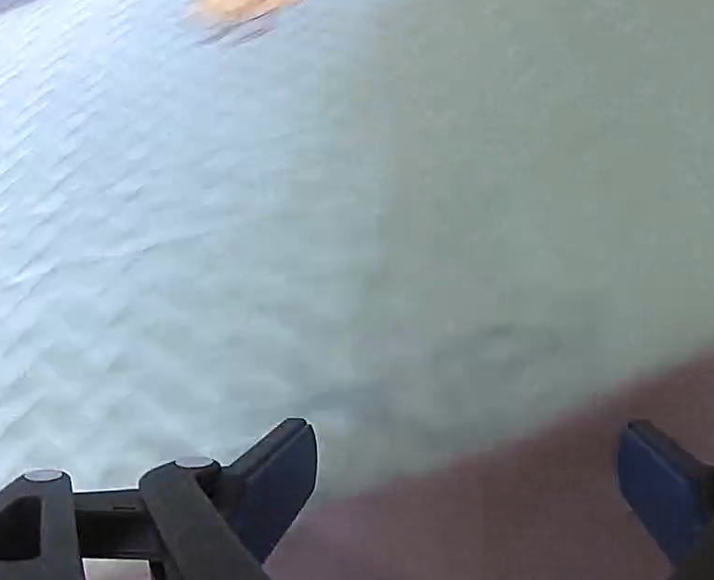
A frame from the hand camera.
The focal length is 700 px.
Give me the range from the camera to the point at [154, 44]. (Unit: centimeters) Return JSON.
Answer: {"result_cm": 34.3}
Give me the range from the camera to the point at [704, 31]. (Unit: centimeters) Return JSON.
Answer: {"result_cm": 26.5}
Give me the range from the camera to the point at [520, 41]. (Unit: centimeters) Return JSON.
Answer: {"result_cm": 28.1}
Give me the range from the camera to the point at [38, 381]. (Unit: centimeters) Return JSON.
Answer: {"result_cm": 21.6}
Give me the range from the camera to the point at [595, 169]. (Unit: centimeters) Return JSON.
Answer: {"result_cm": 22.5}
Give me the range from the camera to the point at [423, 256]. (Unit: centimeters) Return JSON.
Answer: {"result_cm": 21.7}
